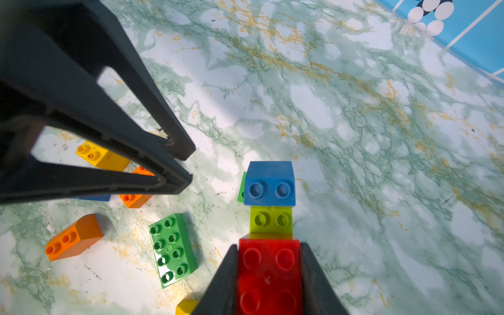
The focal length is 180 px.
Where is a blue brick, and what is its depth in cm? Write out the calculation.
Location: (269, 182)
Opposite edges: (244, 184), (295, 184)
Span in the image = 295 - 244 = 51 px
Physical span ~ 3.0 cm
Depth = focal length * physical span / span in the image = 180 * 3.0 / 51 = 10.6 cm
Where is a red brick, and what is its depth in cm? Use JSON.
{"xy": [268, 273], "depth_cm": 8.4}
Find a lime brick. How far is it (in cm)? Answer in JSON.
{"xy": [270, 220], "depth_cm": 10.6}
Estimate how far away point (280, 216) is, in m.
0.107
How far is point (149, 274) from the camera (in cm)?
19.8
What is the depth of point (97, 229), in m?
0.207
